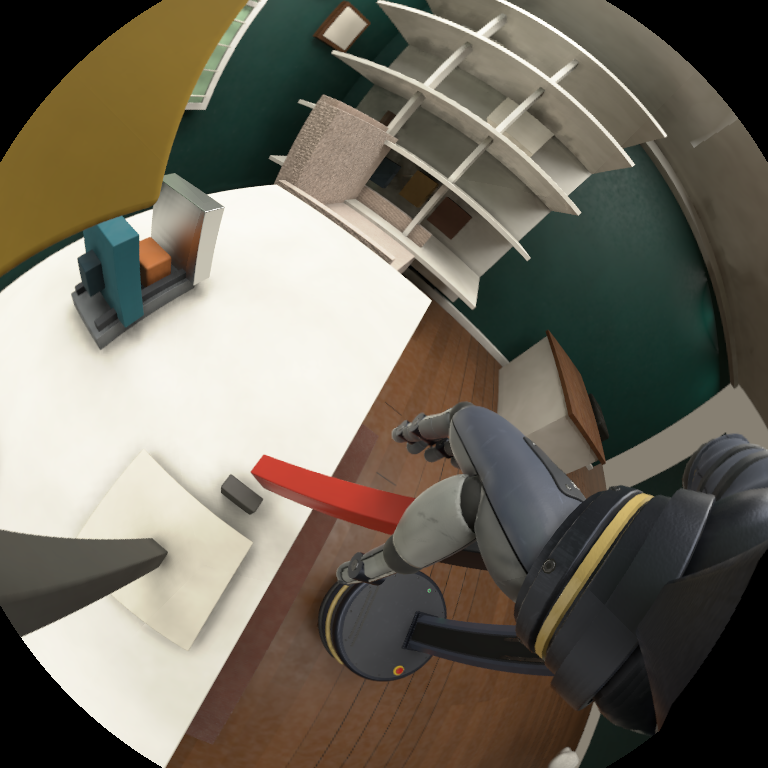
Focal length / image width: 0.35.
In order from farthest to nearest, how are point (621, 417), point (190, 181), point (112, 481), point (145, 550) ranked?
point (621, 417)
point (190, 181)
point (112, 481)
point (145, 550)

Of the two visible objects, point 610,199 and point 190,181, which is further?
point 610,199

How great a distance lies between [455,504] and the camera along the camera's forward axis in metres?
0.086

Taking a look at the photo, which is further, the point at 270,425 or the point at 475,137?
the point at 475,137

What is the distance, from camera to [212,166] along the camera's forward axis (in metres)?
1.360

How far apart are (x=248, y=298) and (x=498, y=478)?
1.752 feet

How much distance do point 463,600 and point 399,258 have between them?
85.19 inches

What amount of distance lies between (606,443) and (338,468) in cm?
428.3

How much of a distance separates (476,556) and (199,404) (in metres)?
0.388

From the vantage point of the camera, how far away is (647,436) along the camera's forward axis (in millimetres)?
2744

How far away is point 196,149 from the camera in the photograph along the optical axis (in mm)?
1078

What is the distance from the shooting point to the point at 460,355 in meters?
2.542

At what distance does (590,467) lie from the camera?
344.6 centimetres

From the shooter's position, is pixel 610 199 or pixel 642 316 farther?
pixel 642 316

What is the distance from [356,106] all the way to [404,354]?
9.118ft

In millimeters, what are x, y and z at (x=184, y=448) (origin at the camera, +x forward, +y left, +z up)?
(283, 269, -87)

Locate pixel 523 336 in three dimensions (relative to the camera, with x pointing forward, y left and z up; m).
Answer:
(2.816, -1.641, 0.559)

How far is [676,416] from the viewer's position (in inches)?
91.07

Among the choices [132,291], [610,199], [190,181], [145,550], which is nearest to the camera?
[145,550]

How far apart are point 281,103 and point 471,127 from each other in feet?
5.349

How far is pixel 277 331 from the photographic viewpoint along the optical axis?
471mm

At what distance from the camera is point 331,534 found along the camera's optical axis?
3.472ft

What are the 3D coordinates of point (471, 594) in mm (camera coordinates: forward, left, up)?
(1232, -542, -1305)
